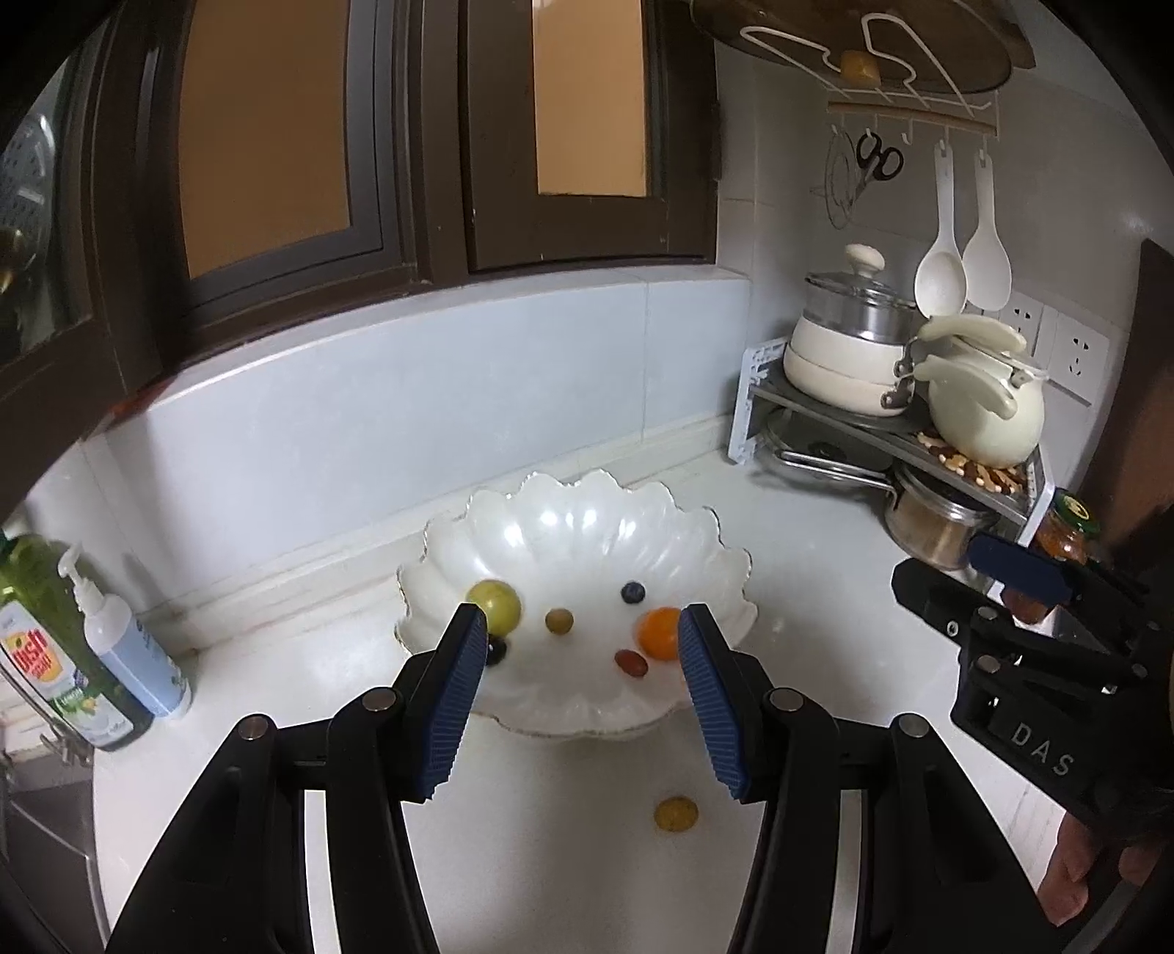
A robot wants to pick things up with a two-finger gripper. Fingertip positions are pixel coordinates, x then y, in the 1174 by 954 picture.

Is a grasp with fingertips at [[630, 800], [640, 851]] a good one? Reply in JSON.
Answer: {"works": false, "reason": "misses"}

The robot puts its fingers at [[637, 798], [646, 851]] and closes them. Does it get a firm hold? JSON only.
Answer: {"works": false, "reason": "slips"}

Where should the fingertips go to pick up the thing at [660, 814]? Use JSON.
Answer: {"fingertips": [[668, 792], [682, 842]]}

